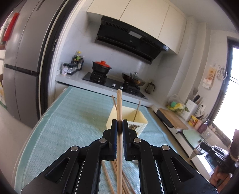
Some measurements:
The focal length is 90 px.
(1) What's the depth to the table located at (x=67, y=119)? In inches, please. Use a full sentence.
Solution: Along the camera's viewing axis, the table located at (x=67, y=119) is 15.4 in out.
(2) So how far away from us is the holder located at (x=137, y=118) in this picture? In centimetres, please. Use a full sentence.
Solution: The distance between the lens and the holder located at (x=137, y=118) is 48.4 cm.
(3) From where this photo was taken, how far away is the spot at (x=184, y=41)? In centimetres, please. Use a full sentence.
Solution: The distance from the camera to the spot at (x=184, y=41) is 84.6 cm.
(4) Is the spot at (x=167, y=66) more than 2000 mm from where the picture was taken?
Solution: No
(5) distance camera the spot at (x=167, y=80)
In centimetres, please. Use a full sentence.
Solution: From the viewpoint of this photo, the spot at (x=167, y=80) is 110.3 cm away.
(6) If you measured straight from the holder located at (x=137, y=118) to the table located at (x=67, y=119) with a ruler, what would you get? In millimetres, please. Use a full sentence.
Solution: The distance of the holder located at (x=137, y=118) from the table located at (x=67, y=119) is about 359 mm.
